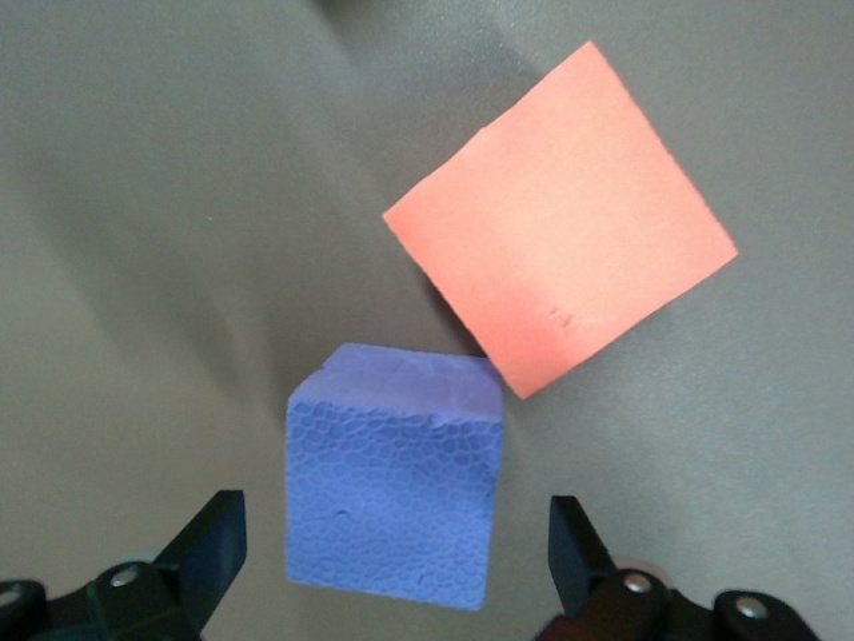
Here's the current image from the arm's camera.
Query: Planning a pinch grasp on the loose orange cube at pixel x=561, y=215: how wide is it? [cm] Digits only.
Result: 6.0
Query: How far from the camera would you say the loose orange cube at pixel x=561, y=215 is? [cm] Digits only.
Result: 12.1
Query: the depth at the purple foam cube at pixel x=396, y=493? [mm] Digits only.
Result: 141
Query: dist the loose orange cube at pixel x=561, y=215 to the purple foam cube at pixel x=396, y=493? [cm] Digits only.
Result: 8.4
